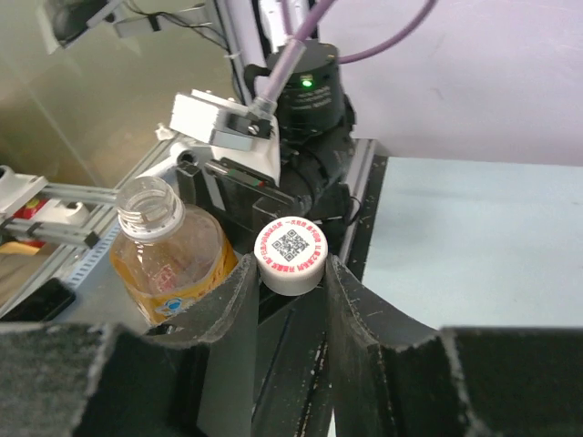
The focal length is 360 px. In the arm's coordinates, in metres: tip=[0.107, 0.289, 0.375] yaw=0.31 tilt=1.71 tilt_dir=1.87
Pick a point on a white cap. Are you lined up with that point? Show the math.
White cap: at (293, 255)
Where the gripper would land if lowered straight down: (292, 261)
Offset right in the image ≈ 0.002 m
Offset up in the image ≈ -0.007 m
Image right, in the arm's axes = (cos(yaw), sin(yaw)) = (cos(0.31), sin(0.31)) = (0.952, 0.305)
Image up, in the arm's axes = (-sin(yaw), cos(yaw)) = (-0.305, 0.952)
Move = offset right · image right + offset up · image up = 0.002 · (0.952, 0.305) + (-0.007) · (-0.305, 0.952) = (0.004, -0.006) m
New position = tip + move = (0.107, 0.289) + (0.004, -0.006) = (0.111, 0.283) m
Length of the move = √(0.004² + (-0.006)²) = 0.007 m
Lined up (within 0.02 m)? 0.007 < 0.02, so yes
